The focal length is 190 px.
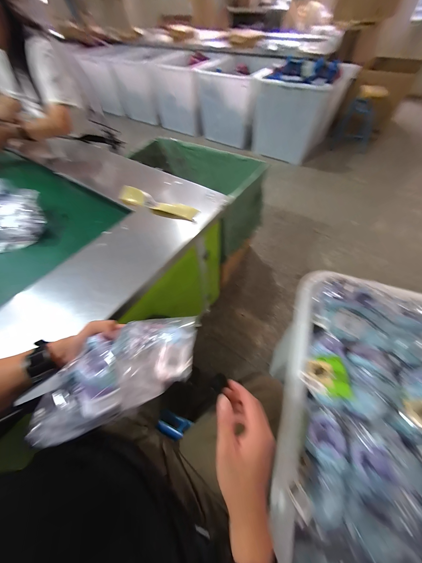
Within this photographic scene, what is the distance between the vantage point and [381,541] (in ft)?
0.896

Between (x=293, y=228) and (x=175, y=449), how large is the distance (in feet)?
5.689

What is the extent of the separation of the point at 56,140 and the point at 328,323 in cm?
144.2

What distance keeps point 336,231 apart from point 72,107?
1988mm

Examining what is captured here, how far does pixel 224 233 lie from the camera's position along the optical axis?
2.998ft

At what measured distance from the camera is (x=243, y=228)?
101.0cm

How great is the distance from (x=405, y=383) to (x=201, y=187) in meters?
0.804

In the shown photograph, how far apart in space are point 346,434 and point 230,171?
127.0 centimetres

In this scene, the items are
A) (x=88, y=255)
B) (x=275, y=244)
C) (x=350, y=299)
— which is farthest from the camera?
(x=275, y=244)

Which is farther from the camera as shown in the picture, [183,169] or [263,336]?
[183,169]

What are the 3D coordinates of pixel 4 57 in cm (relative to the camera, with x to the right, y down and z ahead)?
(-89.3, -97.5, 81.2)

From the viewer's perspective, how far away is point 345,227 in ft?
5.716

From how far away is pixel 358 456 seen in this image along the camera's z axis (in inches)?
12.13

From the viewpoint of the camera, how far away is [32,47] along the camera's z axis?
752mm

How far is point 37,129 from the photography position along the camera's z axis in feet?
2.771

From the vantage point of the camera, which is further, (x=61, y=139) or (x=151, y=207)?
(x=61, y=139)

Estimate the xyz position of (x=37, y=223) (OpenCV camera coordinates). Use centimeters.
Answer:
(-55.5, -18.8, 60.1)

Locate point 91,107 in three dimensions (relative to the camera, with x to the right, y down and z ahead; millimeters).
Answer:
(-664, -973, 1043)

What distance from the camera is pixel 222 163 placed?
1130 millimetres

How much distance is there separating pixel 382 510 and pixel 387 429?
0.126 meters

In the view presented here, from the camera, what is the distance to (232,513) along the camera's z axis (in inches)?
8.83

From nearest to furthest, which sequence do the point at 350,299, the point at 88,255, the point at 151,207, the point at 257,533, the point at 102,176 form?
the point at 257,533, the point at 350,299, the point at 88,255, the point at 151,207, the point at 102,176

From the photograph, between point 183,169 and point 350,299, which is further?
point 183,169
